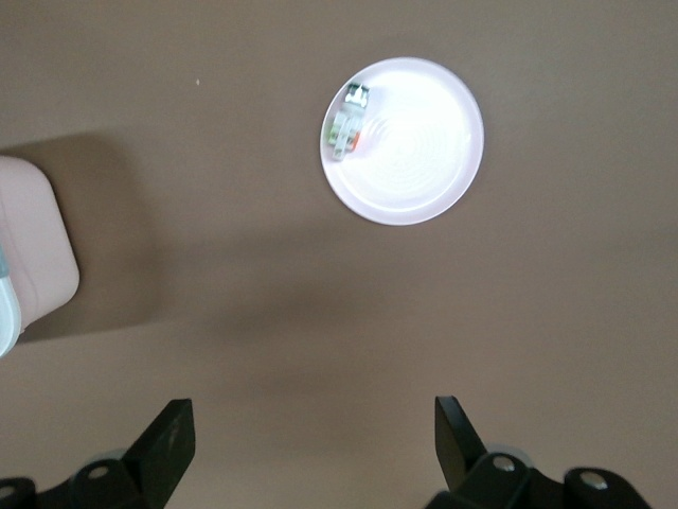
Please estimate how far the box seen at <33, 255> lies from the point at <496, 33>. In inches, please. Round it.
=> In the real scene, the box seen at <33, 255> and the point at <496, 33> are separated by 23 inches, point to point.
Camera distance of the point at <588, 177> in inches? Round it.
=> The estimated depth of the point at <588, 177> from the camera is 19 inches.
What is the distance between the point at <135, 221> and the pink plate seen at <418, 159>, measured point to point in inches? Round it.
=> The Euclidean distance from the point at <135, 221> to the pink plate seen at <418, 159> measures 15 inches.
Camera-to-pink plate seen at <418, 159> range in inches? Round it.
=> The photo places the pink plate seen at <418, 159> at a depth of 19 inches.
